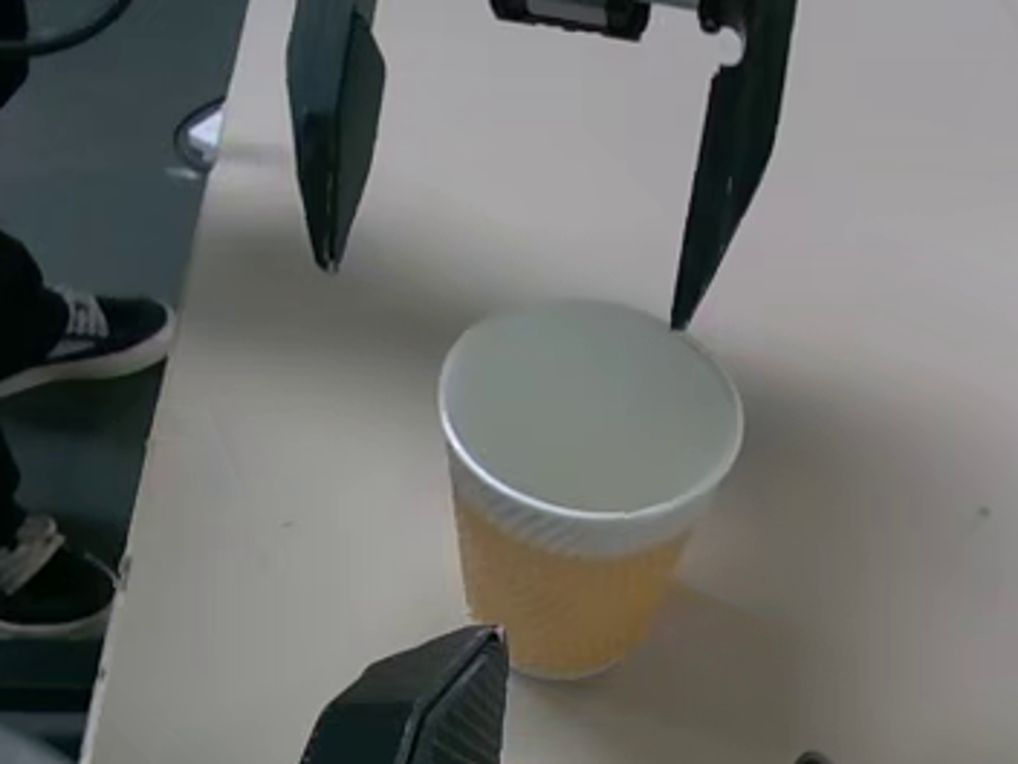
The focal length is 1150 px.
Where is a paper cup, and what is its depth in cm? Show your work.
Location: (591, 423)
Edges: (576, 301), (623, 654)
Size in pixels = sqrt((623 - 576)^2 + (654 - 301)^2) = 356 px
Physical size ≈ 9.5 cm
Depth = focal length * physical size / size in pixels = 1150 * 9.5 / 356 = 30.7 cm
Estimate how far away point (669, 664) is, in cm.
32.5
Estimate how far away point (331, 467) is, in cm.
34.2
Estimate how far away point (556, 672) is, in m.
0.309
